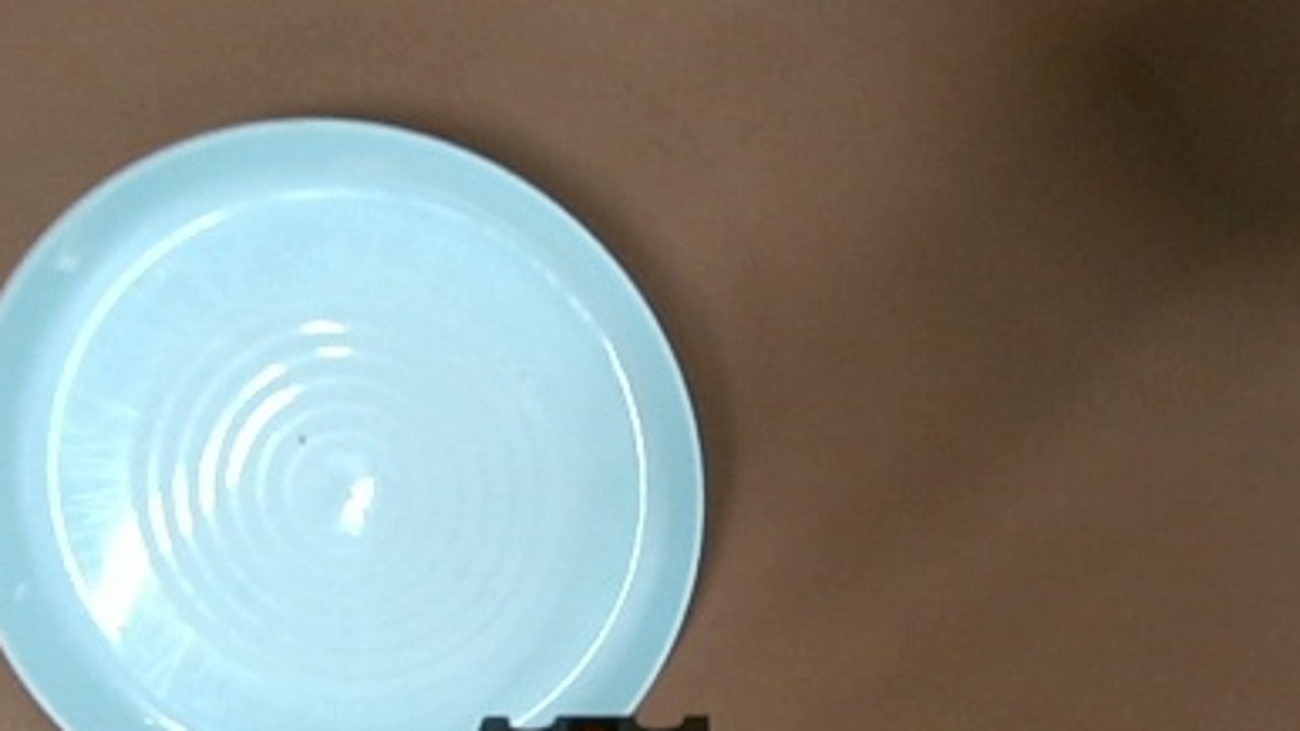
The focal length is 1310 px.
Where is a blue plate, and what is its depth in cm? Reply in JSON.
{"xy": [331, 456], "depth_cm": 33.8}
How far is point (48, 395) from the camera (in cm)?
32.6
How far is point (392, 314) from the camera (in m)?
0.33
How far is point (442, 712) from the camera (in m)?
0.35
